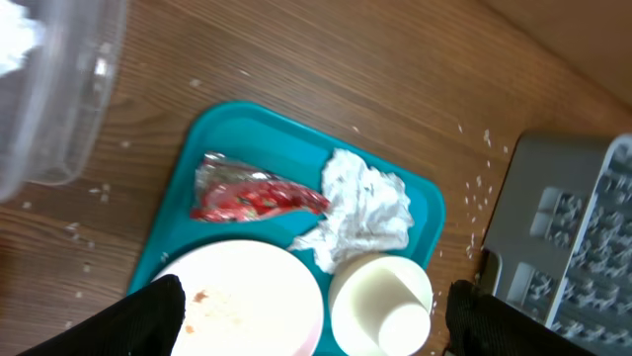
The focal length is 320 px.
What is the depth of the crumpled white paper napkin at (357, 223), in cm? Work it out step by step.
Actual size ≈ 11.4 cm
Edge pixels: (338, 267), (380, 172)
Size in the image = √((380 − 338)² + (267 − 172)²) = 104 px
Distance from the camera = focal length × actual size ÷ size in the image = 320 × 11.4 ÷ 104 = 35.1 cm
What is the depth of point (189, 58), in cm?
29.0
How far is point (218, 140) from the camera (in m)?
0.306
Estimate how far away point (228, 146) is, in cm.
31.0
